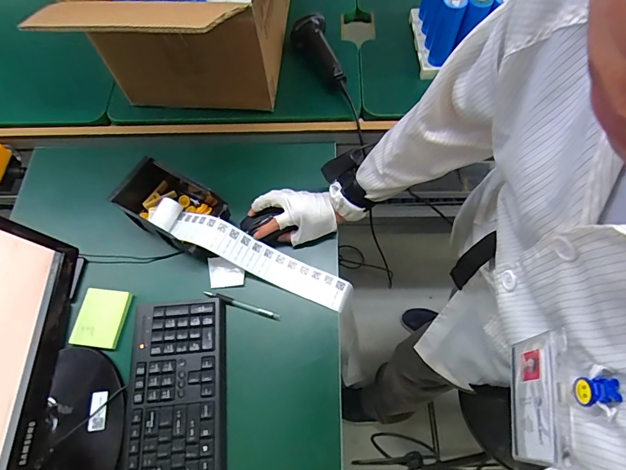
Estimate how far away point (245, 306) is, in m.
0.601
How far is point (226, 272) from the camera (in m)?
0.627
